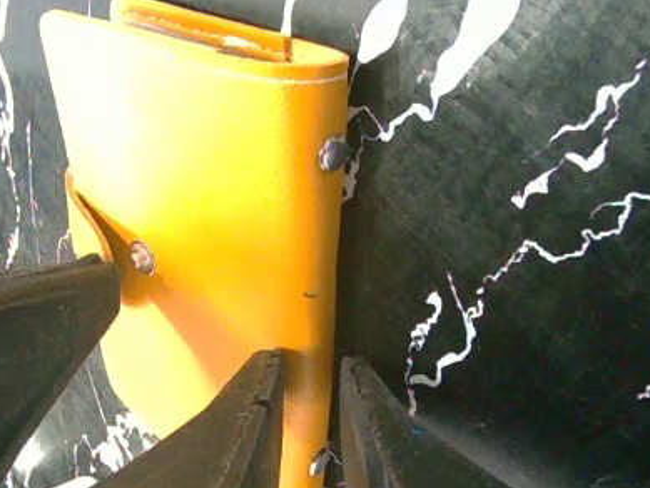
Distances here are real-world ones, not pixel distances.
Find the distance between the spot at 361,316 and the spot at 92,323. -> 0.060 meters
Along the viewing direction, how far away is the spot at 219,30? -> 0.143 meters
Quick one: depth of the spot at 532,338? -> 0.117 meters
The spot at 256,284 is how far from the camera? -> 0.143 meters
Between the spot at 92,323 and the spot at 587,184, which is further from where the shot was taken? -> the spot at 92,323
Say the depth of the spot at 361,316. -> 0.145 meters
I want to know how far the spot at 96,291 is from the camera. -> 0.158 meters
